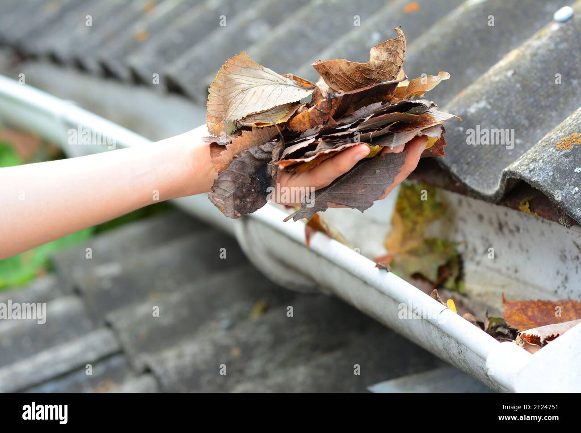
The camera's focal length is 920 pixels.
Report the depth value at the handful of dry leaves. No need to be exact. Answer in a sentence. Answer: Seen from the camera, the handful of dry leaves lies at a depth of 768 mm.
How much length does the leaf with visible veins near (247, 92) have? No need to be exact. Answer in a sentence. Answer: Taking its longest dimension, the leaf with visible veins near (247, 92) measures about 92 mm.
Please tell me the depth of the dry brown leaf near (356, 185) as seen from the camera. No need to be exact. Answer in a sentence. Answer: Looking through the camera, the dry brown leaf near (356, 185) is about 753 mm away.
What is the maximum extent of the handful of dry leaves? No need to be exact. Answer in a sentence. Answer: The true length of the handful of dry leaves, not its pixel size, is 203 mm.
I'd like the real length of the dry brown leaf near (356, 185), please. No need to be exact. Answer in a sentence. Answer: In real life, the dry brown leaf near (356, 185) is about 109 mm long.
